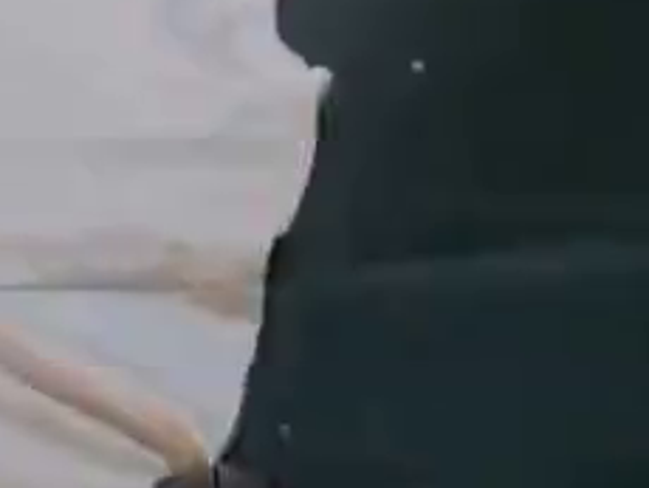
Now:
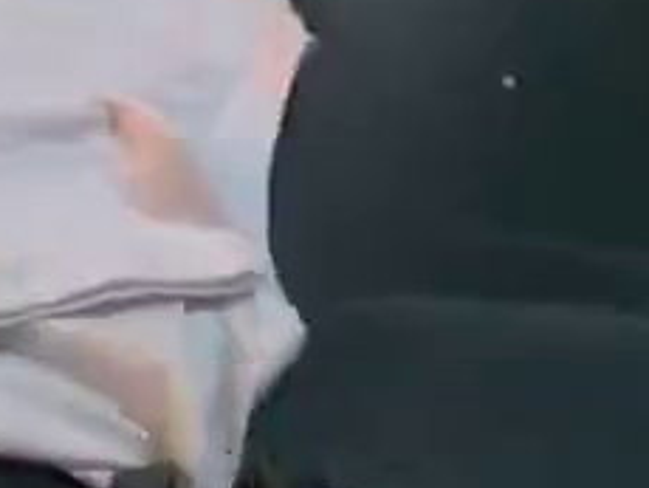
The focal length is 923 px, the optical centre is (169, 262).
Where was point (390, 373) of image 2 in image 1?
[368, 334]
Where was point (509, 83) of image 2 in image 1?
[417, 67]
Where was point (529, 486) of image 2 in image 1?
[504, 407]
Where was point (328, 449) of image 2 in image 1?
[329, 407]
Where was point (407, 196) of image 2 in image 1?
[351, 181]
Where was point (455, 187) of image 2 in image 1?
[391, 167]
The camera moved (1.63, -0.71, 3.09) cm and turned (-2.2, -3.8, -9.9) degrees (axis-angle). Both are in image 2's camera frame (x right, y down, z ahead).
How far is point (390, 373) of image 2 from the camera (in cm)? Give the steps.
Match in image 1: (368, 334)
Lens distortion: small
With the camera's turn undone = (368, 334) rotated by (2.2, 3.8, 9.9) degrees = (419, 338)
Parallax in y = 338 - 373 = -35 px
Pixels from centre = 338 - 262 = 76 px
Depth = (focal length * move down - pixels from centre * move ahead) / parallax = (923 * (-0.71) - 76 * 3.09) / (-35) = (-655.33 - 234.84) / (-35) = -890.17 / (-35) = 25.4 cm
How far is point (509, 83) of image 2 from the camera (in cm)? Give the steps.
Match in image 1: (417, 67)
Lens distortion: small
With the camera's turn undone = (417, 67) rotated by (2.2, 3.8, 9.9) degrees = (520, 78)
Parallax in x = 520 - 509 = 11 px
Pixels from centre = 520 - 169 = 351 px
Depth = (focal length * move right - pixels from centre * move ahead) / parallax = (923 * 1.63 - 351 * 3.09) / 11 = (1504.49 - 1084.59) / 11 = 419.9 / 11 = 38.2 cm
